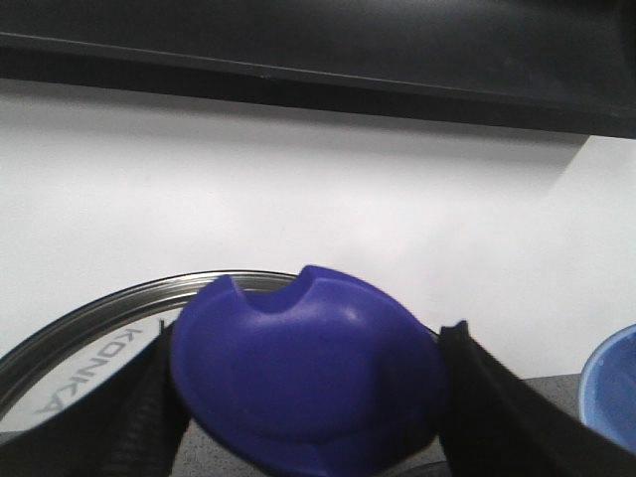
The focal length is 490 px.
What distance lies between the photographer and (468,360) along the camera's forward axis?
10.3 centimetres

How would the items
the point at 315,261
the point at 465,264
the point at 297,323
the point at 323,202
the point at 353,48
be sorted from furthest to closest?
the point at 465,264
the point at 315,261
the point at 323,202
the point at 353,48
the point at 297,323

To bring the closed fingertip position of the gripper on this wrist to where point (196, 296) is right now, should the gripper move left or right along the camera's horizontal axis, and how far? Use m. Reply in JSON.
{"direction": "left", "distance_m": 0.027}

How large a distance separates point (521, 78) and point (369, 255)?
0.598 feet

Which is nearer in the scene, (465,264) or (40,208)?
(40,208)

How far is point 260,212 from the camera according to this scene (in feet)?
1.226

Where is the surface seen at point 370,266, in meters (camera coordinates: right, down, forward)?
(0.045, 0.042, 0.427)

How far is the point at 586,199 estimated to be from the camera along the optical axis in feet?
1.504

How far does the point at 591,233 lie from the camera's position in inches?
18.93

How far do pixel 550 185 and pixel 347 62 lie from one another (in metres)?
0.254

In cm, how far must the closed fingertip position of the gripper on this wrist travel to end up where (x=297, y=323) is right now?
0.9

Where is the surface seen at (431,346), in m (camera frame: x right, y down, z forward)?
(0.026, 0.030, 0.114)

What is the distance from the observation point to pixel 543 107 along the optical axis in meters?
0.323

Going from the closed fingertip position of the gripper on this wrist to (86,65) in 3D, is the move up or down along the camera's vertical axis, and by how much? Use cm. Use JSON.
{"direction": "up", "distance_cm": 10.6}

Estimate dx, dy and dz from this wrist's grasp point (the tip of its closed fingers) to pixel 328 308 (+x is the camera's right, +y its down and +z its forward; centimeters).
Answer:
(0.3, -1.1, 0.4)

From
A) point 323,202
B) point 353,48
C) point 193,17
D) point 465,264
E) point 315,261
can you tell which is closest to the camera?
point 193,17

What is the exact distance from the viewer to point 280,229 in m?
0.385

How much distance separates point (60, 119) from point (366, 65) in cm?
19.1

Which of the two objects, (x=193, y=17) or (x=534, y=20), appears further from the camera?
(x=534, y=20)

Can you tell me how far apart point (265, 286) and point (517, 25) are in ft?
0.834

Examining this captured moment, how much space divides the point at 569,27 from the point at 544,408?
0.328 metres

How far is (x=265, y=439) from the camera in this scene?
97 mm

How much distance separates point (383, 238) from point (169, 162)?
0.608ft

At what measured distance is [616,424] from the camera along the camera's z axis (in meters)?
0.222

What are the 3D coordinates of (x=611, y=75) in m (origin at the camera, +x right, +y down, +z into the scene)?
(0.204, -0.100, 0.345)

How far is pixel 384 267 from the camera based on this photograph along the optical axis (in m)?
0.432

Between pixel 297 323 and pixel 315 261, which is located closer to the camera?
pixel 297 323
